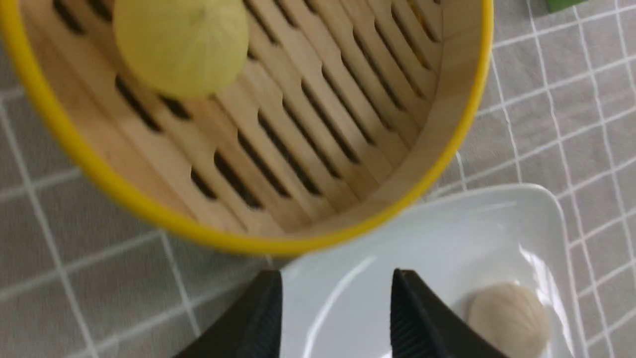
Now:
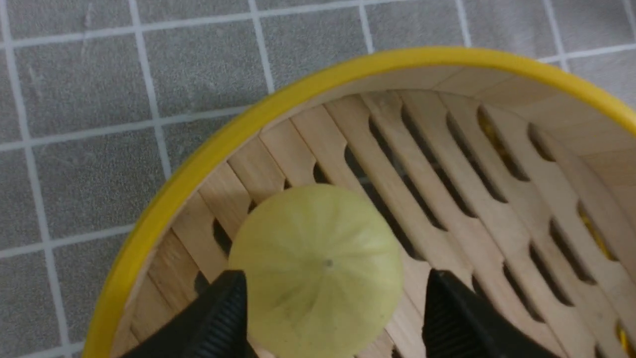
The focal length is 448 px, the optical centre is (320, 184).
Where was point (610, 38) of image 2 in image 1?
out of view
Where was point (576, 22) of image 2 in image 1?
out of view
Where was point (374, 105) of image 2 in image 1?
out of view
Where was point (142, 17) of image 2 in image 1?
out of view
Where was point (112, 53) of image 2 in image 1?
out of view
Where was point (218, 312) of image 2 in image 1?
on the gripper
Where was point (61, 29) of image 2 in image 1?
out of view
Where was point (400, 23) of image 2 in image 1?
out of view
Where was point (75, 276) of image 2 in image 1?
out of view
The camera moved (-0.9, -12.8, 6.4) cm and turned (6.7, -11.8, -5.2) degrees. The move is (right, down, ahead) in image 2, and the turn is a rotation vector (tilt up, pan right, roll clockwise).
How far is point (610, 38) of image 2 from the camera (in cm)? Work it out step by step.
In image 1: out of view, so can't triangulate
Depth by eye ≈ 25.1 cm
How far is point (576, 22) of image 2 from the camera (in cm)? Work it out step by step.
In image 1: out of view, so can't triangulate
Depth by eye ≈ 24.7 cm
